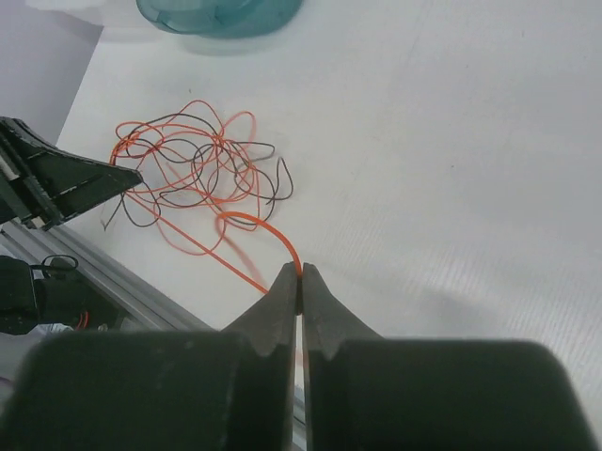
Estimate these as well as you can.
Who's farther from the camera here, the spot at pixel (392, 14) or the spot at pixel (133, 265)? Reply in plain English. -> Of the spot at pixel (392, 14) and the spot at pixel (133, 265), the one with the larger depth is the spot at pixel (133, 265).
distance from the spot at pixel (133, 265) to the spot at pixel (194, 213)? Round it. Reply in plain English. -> The distance of the spot at pixel (133, 265) from the spot at pixel (194, 213) is about 13 cm.
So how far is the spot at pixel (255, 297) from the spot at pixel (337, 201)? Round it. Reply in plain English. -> Going straight from the spot at pixel (255, 297) to the spot at pixel (337, 201) covers 14 cm.
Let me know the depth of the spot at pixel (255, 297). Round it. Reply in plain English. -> The spot at pixel (255, 297) has a depth from the camera of 42 cm.
